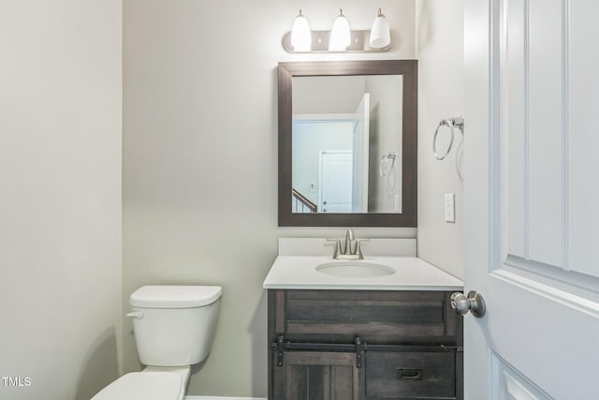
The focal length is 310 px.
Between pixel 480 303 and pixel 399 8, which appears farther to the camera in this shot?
pixel 399 8

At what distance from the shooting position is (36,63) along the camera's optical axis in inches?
48.9

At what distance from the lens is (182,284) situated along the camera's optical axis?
5.76 ft

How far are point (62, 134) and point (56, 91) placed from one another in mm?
183

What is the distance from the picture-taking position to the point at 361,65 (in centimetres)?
171

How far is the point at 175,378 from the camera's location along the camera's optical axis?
1281 millimetres

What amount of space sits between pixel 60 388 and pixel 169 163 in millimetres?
1161

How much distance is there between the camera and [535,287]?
56 centimetres

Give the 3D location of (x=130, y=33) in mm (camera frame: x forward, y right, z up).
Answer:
(1761, -969, 956)

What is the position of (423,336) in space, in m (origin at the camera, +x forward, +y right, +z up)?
(1.16, 0.47, -0.52)

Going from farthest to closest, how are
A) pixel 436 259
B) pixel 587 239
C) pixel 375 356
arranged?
pixel 436 259 → pixel 375 356 → pixel 587 239

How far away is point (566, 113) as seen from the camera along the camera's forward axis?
0.49m

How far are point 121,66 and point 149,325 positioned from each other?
1.43 m

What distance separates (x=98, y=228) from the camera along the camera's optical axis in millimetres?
1605

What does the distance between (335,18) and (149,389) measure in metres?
2.00

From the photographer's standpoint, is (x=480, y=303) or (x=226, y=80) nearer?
(x=480, y=303)

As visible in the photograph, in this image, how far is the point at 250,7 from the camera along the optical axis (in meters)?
1.73

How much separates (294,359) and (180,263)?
3.04 ft

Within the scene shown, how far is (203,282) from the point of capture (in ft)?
5.74

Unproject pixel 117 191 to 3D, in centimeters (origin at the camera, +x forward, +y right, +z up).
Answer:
(174, -103, 5)

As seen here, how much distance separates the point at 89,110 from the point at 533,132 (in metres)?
1.80

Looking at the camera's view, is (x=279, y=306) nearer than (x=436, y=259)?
Yes

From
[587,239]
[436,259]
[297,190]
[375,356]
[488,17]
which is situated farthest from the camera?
[297,190]
